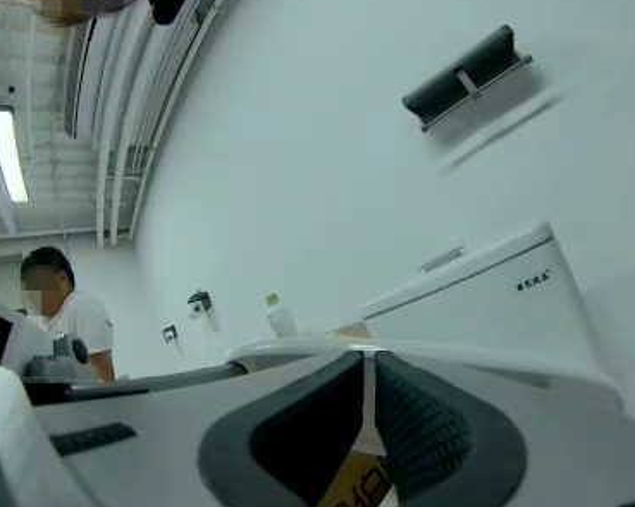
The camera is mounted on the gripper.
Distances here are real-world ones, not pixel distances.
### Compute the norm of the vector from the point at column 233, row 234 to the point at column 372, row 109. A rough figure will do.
They're about 92 centimeters apart.

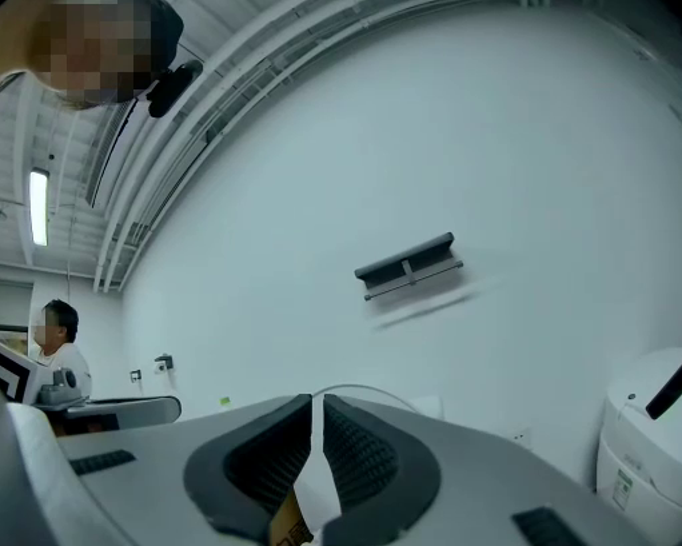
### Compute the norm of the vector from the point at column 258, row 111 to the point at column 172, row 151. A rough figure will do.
They're about 73 centimeters apart.

